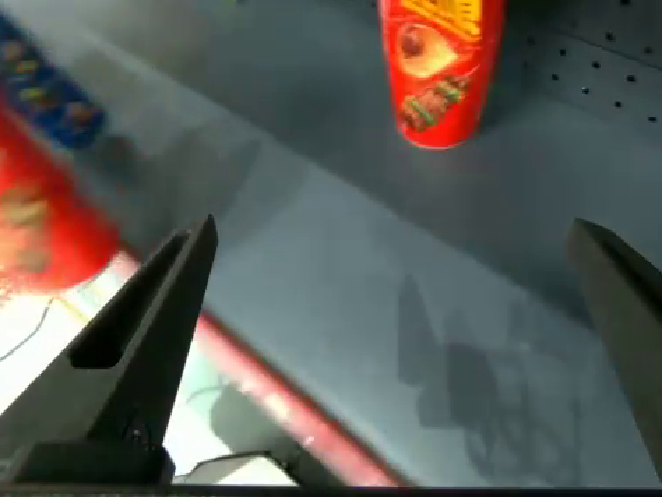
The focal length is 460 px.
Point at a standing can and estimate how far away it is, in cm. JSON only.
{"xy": [442, 64], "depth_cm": 27.4}
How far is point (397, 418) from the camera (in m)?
0.28
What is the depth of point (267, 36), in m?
0.44
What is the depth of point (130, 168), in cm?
39.3
